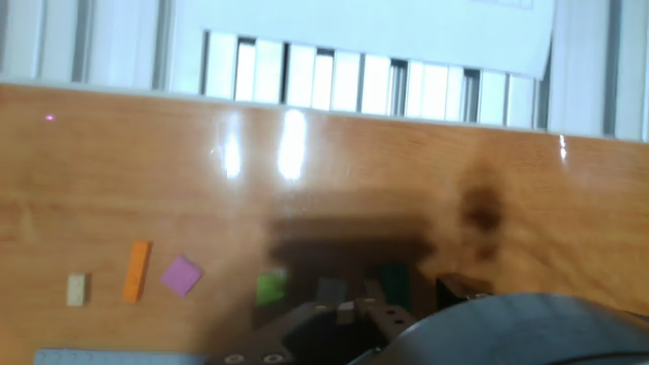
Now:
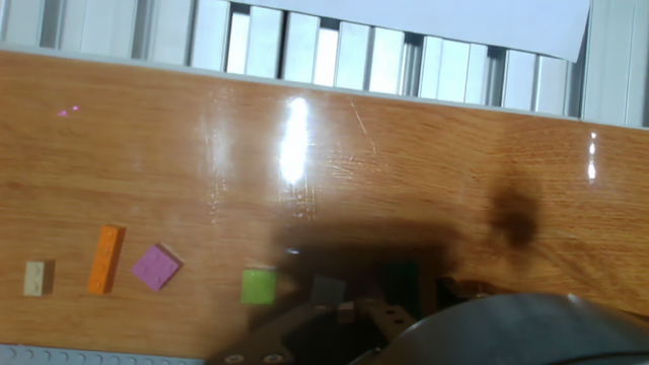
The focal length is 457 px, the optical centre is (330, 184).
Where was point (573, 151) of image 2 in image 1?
[541, 161]
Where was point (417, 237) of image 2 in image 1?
[407, 240]
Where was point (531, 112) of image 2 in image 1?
[504, 126]
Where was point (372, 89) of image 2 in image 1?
[364, 111]
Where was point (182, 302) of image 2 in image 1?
[204, 304]
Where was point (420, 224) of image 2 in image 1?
[409, 228]
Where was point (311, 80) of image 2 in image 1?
[310, 105]
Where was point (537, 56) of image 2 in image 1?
[508, 76]
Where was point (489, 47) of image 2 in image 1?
[465, 69]
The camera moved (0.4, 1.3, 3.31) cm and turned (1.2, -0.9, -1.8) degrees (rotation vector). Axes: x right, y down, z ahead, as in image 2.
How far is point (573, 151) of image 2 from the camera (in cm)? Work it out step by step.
Same point in image 1: (541, 161)
Lens distortion: small
With the camera's turn undone = (541, 161) rotated by (-1.2, 0.9, 1.8) degrees = (550, 177)
Parallax in y = 177 - 151 = 26 px
Pixels from centre = 177 - 184 = -7 px
Depth = (focal length * move down - pixels from centre * move ahead) / parallax = (457 * 1.3 - (-7) * 3.31) / 26 = (594.1 - (-23.17)) / 26 = 617.27 / 26 = 23.7 cm
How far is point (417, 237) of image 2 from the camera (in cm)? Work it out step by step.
Same point in image 1: (407, 240)
Lens distortion: small
With the camera's turn undone = (407, 240) rotated by (-1.2, 0.9, 1.8) degrees = (413, 252)
Parallax in y = 252 - 237 = 15 px
Pixels from centre = 252 - 184 = 68 px
Depth = (focal length * move down - pixels from centre * move ahead) / parallax = (457 * 1.3 - 68 * 3.31) / 15 = (594.1 - 225.08) / 15 = 369.02 / 15 = 24.6 cm
